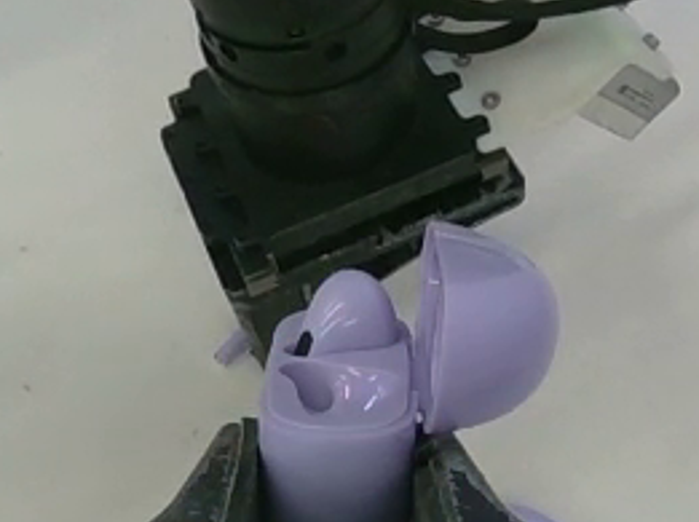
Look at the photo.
[request] If the two vertical halves of the frame changed places, would the lid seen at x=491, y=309 be found to the left of the centre line?
[reply] yes
[request] If the camera turned away from the lid by mistake, from which edge of the view would the lid leave, right or left?
[reply] right
